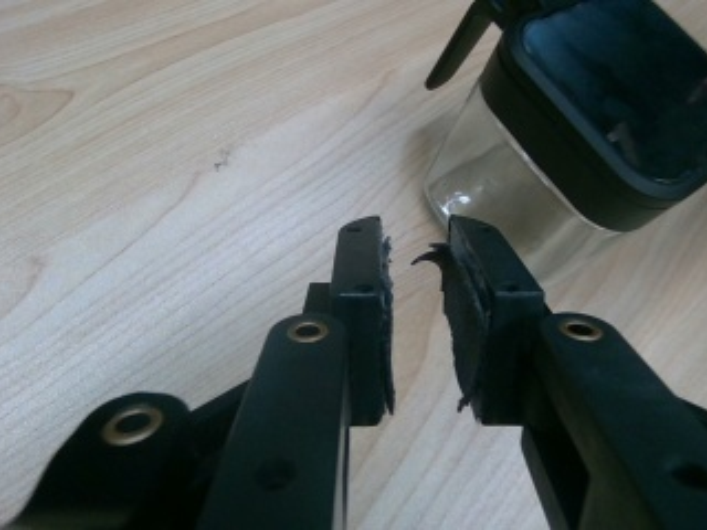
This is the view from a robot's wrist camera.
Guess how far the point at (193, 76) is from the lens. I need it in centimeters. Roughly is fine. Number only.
22
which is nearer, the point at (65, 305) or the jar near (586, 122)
jar near (586, 122)
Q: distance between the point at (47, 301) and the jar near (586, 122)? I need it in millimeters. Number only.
183
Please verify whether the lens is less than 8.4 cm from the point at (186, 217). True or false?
False
